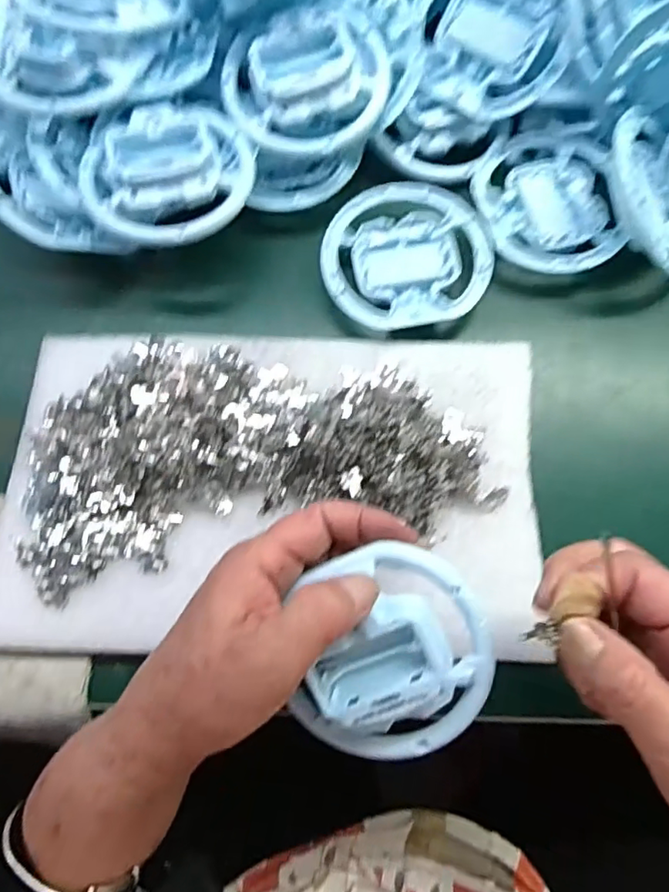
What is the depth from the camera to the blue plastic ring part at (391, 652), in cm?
26.4
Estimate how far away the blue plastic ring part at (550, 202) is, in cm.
37.9
